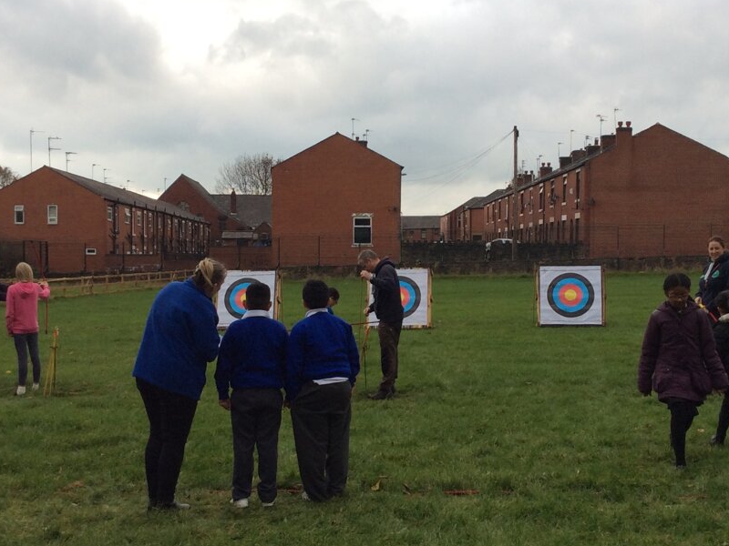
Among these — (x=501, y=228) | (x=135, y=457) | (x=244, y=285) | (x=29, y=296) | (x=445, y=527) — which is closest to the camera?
(x=445, y=527)

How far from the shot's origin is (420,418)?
28.2 ft

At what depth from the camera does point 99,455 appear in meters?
7.18

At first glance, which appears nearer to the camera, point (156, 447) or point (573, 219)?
point (156, 447)

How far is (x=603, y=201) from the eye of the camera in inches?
1929

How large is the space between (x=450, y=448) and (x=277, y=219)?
4283 centimetres

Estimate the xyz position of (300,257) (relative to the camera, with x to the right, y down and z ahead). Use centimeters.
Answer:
(-397, -98, 4830)

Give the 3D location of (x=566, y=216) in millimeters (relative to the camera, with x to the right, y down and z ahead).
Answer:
(14031, -3947, 54489)

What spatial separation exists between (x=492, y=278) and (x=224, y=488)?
3527 cm

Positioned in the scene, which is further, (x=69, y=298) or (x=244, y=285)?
(x=69, y=298)

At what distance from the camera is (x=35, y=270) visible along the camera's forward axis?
48931mm

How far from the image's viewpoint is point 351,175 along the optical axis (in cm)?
4922

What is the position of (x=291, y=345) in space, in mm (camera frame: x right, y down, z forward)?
(-546, 540, 5801)

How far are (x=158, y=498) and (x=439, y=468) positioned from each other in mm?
2341

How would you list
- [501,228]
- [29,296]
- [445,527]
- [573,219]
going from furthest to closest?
[501,228] → [573,219] → [29,296] → [445,527]

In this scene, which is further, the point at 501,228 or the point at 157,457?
the point at 501,228

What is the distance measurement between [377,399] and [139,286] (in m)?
31.4

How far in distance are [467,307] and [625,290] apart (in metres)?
8.07

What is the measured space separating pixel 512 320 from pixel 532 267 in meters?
22.1

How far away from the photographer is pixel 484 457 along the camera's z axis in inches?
271

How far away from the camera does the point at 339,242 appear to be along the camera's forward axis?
4874 cm

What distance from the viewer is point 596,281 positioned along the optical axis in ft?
60.7

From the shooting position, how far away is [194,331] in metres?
5.48
